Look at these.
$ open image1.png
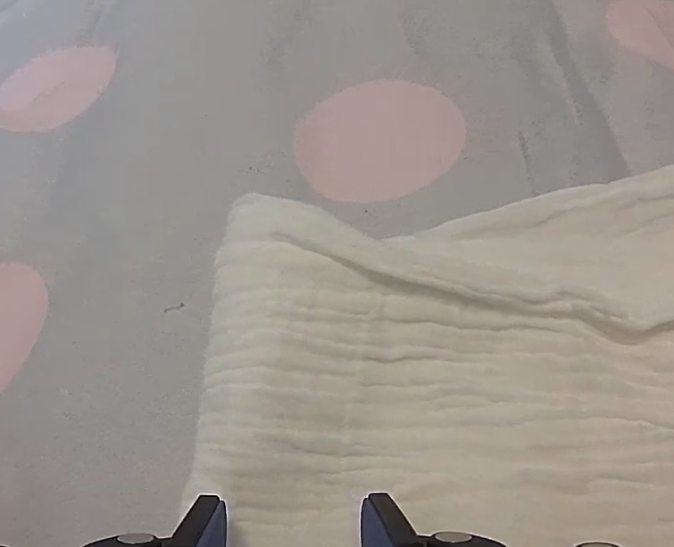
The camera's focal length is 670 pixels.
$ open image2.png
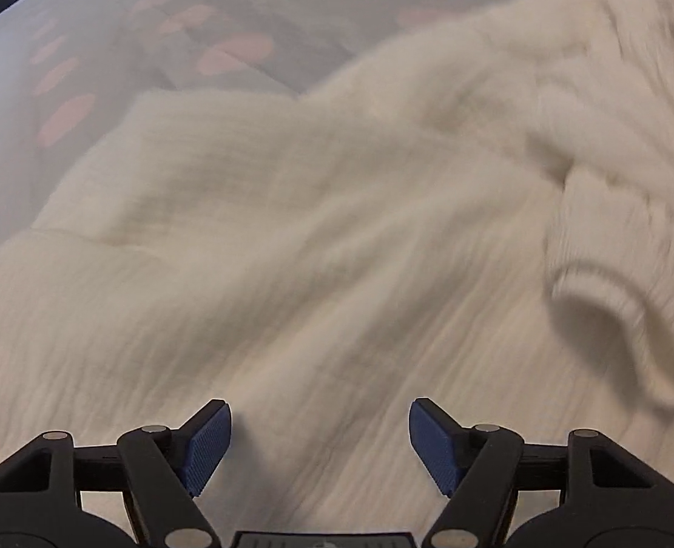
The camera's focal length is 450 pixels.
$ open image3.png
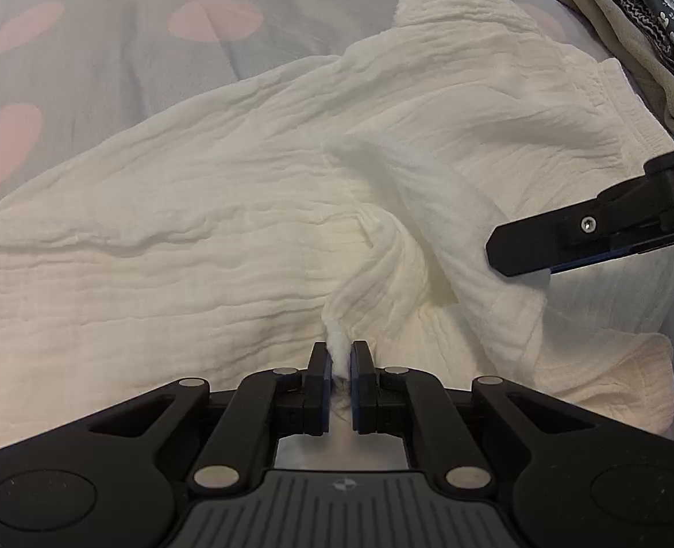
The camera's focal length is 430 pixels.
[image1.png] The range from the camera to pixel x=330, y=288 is 184mm.
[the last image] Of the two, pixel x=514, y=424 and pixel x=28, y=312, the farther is pixel x=28, y=312.
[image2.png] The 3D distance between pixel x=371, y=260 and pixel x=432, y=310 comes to 31mm.
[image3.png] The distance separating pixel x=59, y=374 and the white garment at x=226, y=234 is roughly 90mm.
